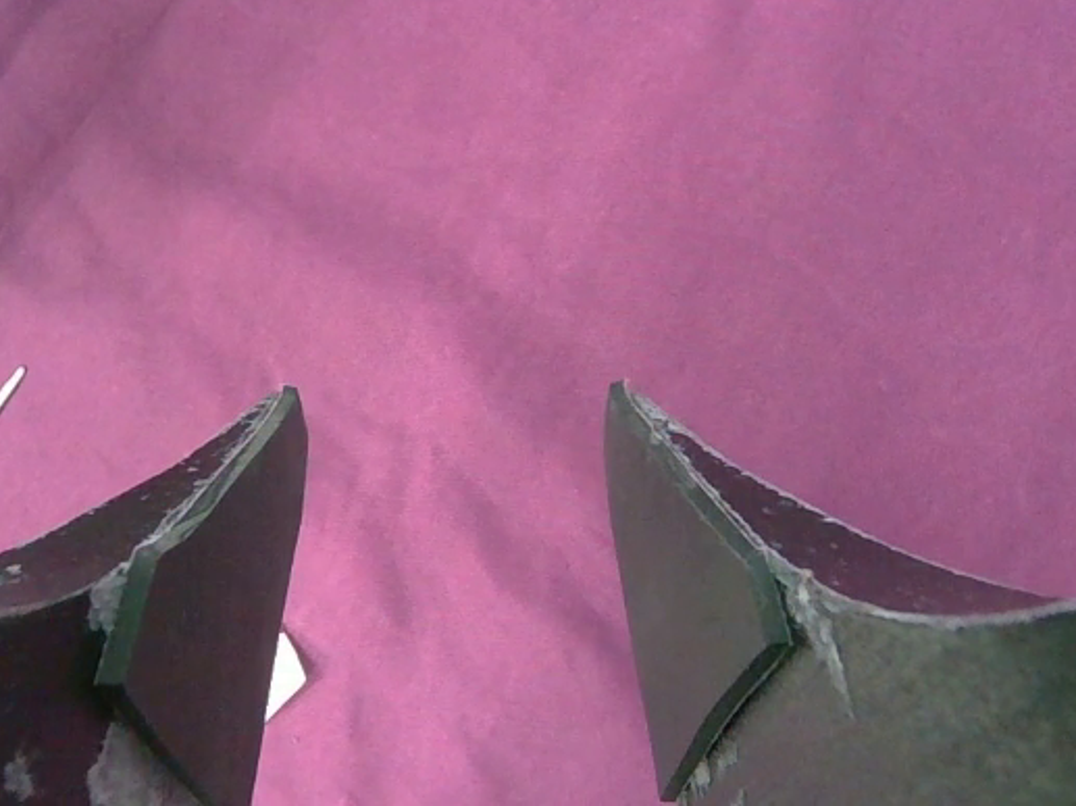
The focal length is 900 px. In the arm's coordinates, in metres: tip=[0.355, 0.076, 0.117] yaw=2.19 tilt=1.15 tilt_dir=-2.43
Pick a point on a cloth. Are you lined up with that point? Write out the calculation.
Cloth: pixel (806, 117)
Where the gripper would land if it went straight down: (537, 464)
Offset right in the image ≈ 0.080 m
Offset up in the image ≈ 0.095 m
Image right, in the arm's axes = (cos(yaw), sin(yaw)) = (cos(2.19), sin(2.19)) = (-0.580, 0.814)
Image up, in the arm's axes = (-sin(yaw), cos(yaw)) = (-0.814, -0.580)
Move = offset right × image right + offset up × image up = 0.080 × (-0.580, 0.814) + 0.095 × (-0.814, -0.580) = (-0.124, 0.010) m
Target = tip + move = (0.355, 0.076) + (-0.124, 0.010) = (0.231, 0.086) m
Distance to move = √((-0.124)² + 0.010²) = 0.124 m
Lined up (within 0.02 m)? 0.124 ≥ 0.02, so no
